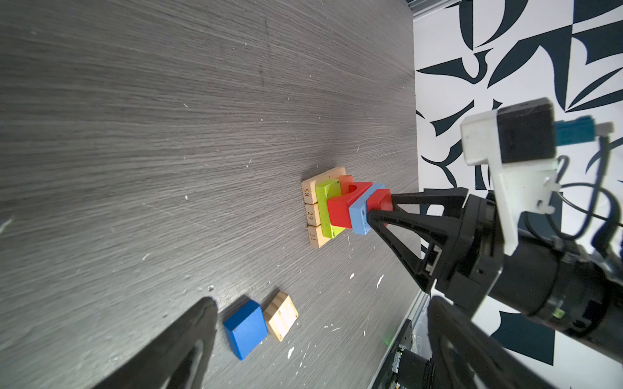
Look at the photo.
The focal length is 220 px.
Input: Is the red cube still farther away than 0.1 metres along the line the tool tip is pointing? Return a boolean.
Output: true
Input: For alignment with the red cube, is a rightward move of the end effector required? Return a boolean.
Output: true
